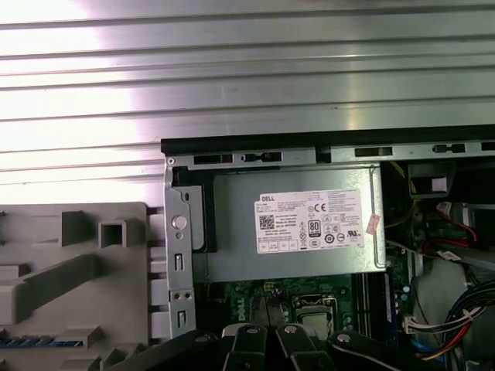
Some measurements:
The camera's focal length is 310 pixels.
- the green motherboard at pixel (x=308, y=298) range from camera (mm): 357
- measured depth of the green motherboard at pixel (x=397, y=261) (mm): 361
